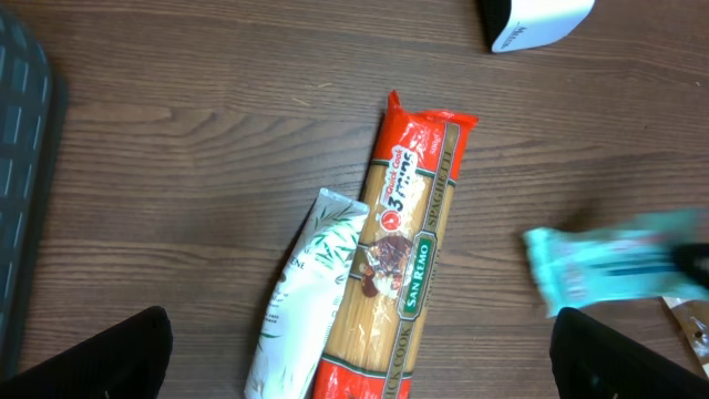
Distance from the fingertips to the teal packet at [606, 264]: 0.32m.
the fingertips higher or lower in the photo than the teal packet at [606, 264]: Lower.
